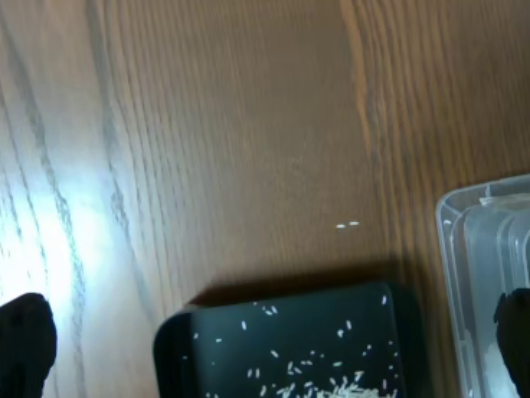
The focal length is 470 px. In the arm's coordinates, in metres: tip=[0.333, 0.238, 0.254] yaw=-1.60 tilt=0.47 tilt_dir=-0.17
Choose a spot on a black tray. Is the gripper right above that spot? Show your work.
Black tray: pixel (186, 351)
Spot straight below the gripper: (245, 198)
Offset right in the picture ≈ -0.044 m
Offset up in the picture ≈ -0.117 m
Picture right, in the arm's axes = (cos(yaw), sin(yaw)) = (cos(-1.60), sin(-1.60)) = (-0.029, -1.000)
Picture up, in the arm's axes = (-sin(yaw), cos(yaw)) = (1.000, -0.029)
Move = offset right × picture right + offset up × picture up = -0.044 × (-0.029, -1.000) + (-0.117) × (1.000, -0.029) = (-0.116, 0.047) m
Goal = tip + move = (0.333, 0.238) + (-0.116, 0.047) = (0.217, 0.285) m
Distance to move = √((-0.116)² + 0.047²) = 0.125 m
Lined up (within 0.02 m)? 0.125 ≥ 0.02, so no
